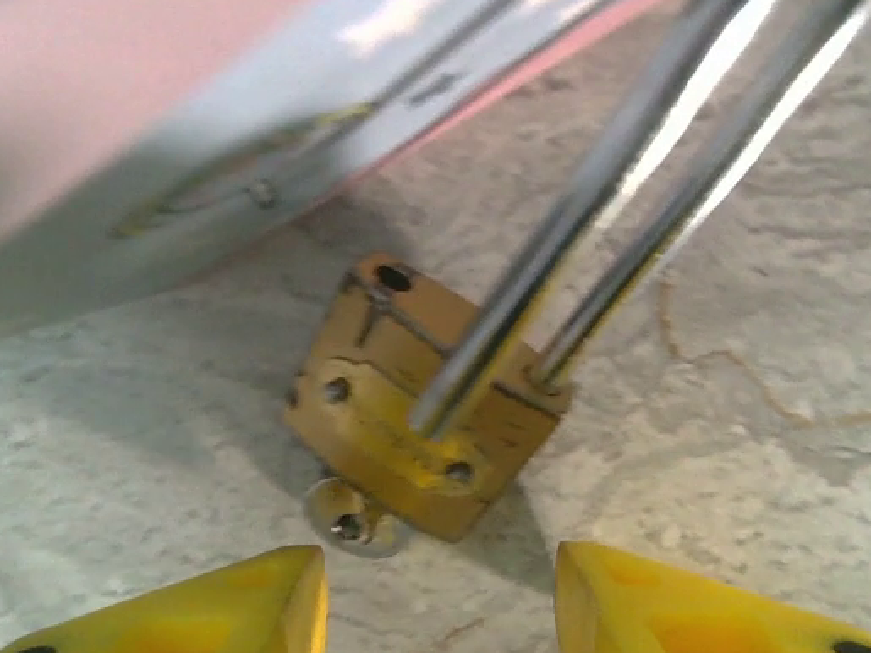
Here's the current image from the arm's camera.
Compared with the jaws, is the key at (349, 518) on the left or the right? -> Left for the key at (349, 518).
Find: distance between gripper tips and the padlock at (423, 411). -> approx 3 centimetres
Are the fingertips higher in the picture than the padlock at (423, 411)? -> No.
